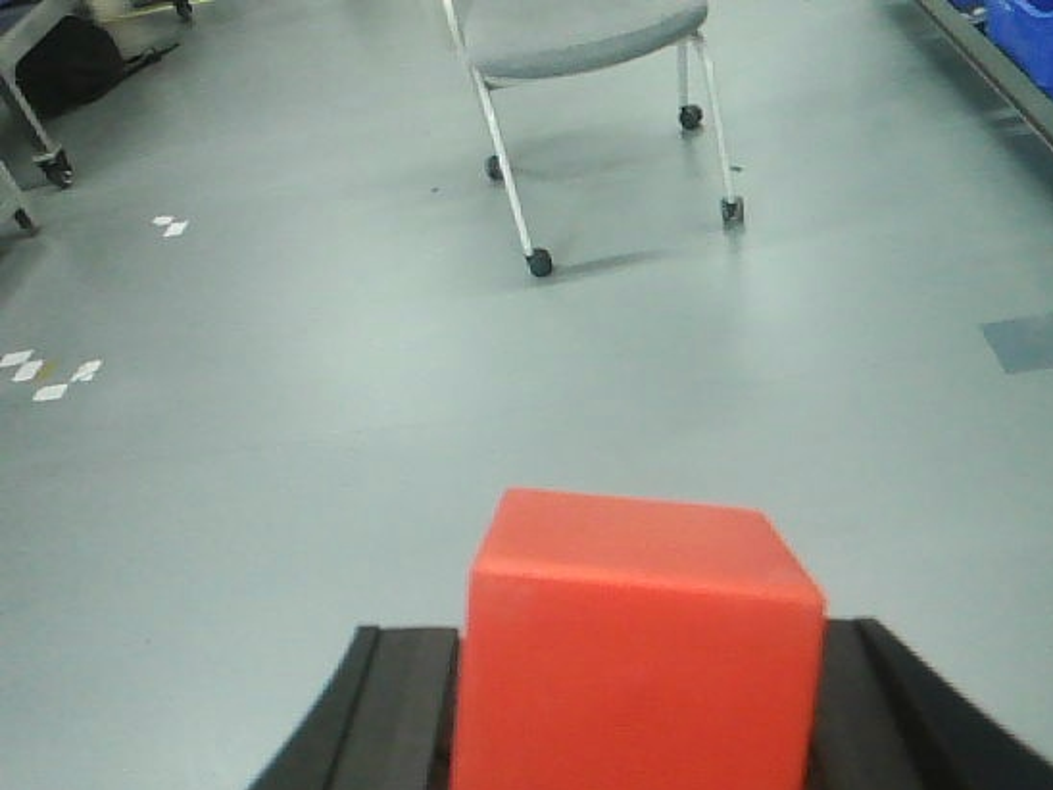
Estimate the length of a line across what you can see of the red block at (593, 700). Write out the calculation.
Actual size ≈ 3.3 cm
Opposite edges: (460, 689), (812, 720)
Size in the image = √((812 − 460)² + (720 − 689)²) = 353 px
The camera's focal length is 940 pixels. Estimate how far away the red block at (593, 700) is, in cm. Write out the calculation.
Depth = focal length × actual size ÷ size in the image = 940 × 3.3 ÷ 353 = 8.8 cm
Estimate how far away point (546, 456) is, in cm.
163.5
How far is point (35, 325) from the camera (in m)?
2.391
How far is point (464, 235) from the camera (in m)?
2.270
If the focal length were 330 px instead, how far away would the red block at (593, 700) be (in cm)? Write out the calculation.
Depth = focal length × actual size ÷ size in the image = 330 × 3.3 ÷ 353 = 3.1 cm
